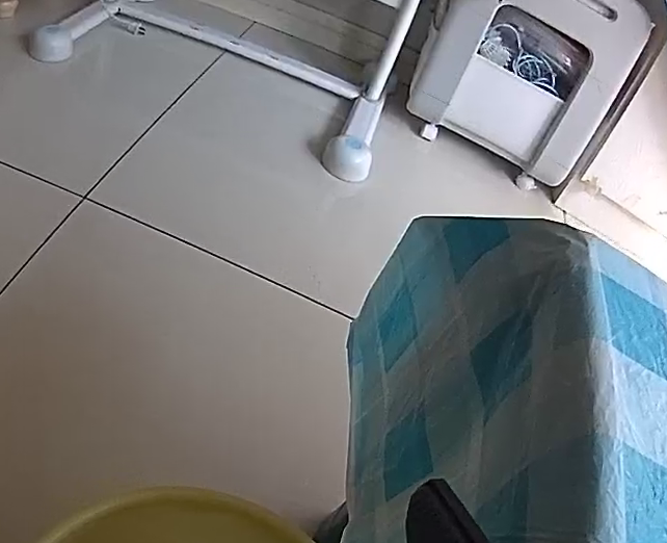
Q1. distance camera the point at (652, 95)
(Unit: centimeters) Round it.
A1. 109cm

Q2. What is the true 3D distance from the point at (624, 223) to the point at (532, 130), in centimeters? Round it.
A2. 30cm

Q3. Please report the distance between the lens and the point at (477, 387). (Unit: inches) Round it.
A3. 15in

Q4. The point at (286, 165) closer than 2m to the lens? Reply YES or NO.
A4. YES

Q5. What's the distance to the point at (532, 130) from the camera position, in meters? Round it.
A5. 1.21m

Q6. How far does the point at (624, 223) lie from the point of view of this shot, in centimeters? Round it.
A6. 128cm

